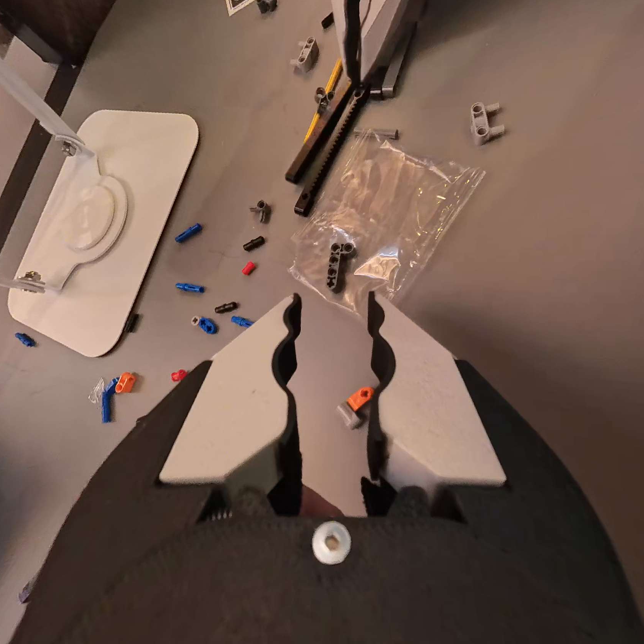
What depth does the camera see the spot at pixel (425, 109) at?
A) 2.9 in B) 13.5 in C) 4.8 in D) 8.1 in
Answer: D
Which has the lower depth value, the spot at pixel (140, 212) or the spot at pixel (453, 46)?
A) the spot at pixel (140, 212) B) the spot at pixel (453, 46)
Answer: B
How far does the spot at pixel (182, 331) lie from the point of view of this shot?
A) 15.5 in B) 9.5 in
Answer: B
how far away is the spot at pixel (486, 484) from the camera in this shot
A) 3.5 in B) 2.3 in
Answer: B
